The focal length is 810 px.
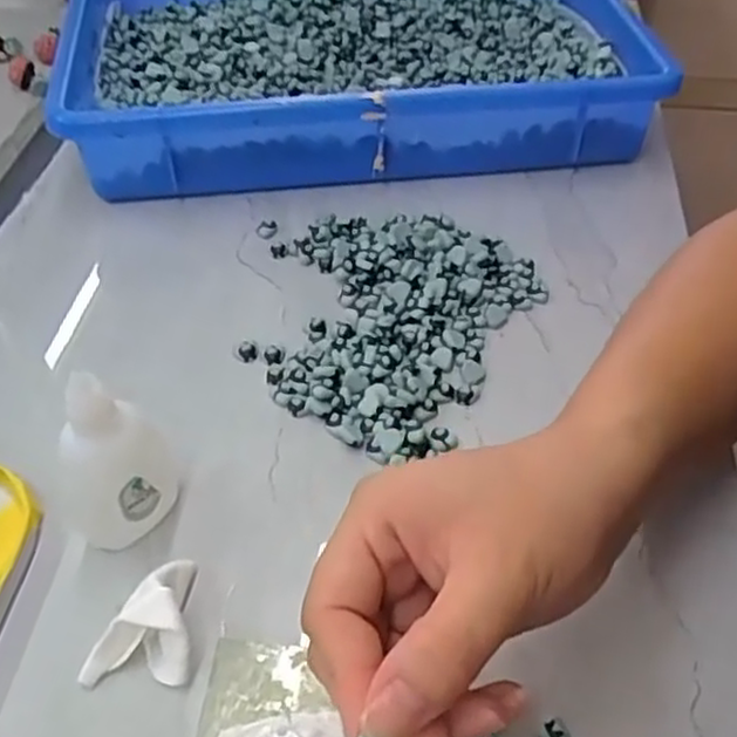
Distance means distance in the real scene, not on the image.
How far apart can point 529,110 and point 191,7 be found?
11.31 inches

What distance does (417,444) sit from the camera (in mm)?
359

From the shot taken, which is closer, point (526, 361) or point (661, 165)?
point (526, 361)

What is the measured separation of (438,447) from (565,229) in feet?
0.619

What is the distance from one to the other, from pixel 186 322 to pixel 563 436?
235 mm

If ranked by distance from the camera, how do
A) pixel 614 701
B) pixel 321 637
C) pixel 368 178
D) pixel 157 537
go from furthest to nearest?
pixel 368 178 > pixel 157 537 > pixel 614 701 > pixel 321 637

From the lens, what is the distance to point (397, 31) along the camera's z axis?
0.615 metres

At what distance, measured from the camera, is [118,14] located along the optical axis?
611 mm

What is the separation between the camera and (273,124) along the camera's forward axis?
46.8 cm

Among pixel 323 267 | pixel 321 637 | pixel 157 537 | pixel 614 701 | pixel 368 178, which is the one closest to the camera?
pixel 321 637

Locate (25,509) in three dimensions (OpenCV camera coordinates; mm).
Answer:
(-143, 59, 340)

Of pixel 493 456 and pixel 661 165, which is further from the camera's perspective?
pixel 661 165

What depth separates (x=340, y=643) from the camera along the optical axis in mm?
215

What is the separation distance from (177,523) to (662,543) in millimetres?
204

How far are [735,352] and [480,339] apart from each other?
0.455 feet

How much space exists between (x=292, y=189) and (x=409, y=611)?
32.8cm

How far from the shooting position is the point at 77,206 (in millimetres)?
488

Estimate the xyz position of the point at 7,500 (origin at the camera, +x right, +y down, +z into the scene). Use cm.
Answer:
(-15.2, 5.6, 34.6)

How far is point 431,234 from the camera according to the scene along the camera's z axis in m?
0.449

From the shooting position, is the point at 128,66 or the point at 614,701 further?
the point at 128,66

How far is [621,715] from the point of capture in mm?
283

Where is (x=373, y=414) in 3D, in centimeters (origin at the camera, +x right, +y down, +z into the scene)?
(0.2, 2.1, 37.0)

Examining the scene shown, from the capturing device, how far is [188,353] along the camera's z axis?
0.411 metres
